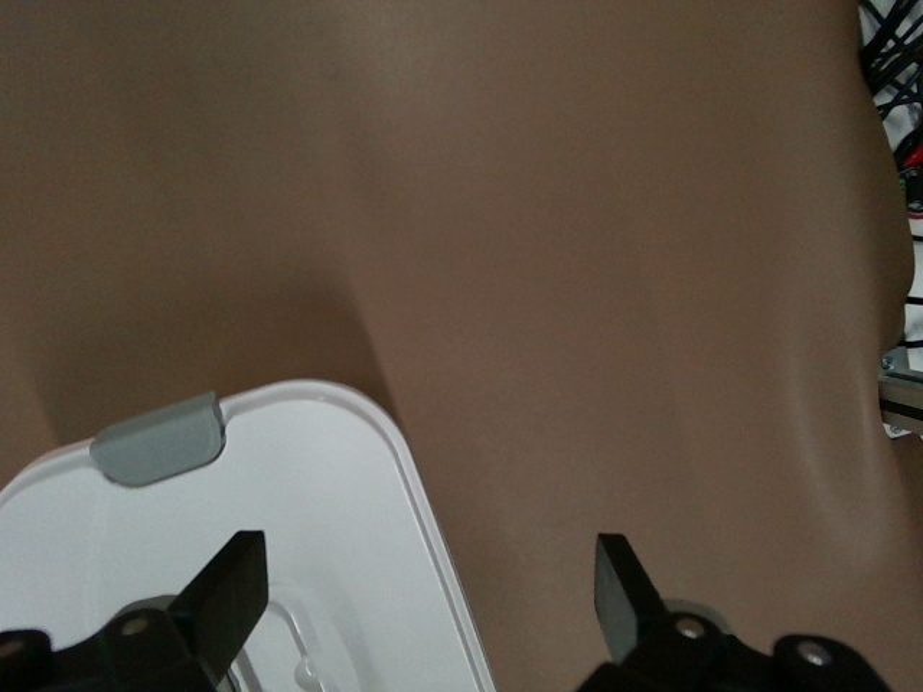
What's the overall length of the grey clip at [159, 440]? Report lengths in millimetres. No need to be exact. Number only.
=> 67
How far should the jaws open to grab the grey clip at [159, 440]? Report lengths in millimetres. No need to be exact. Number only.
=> 36
